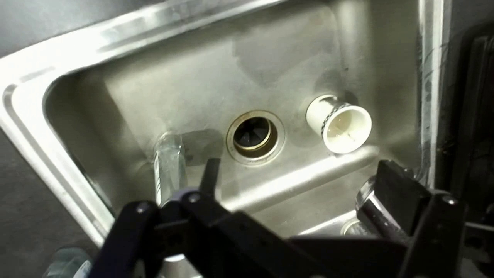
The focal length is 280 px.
In reality, the cup is 5 inches wide.
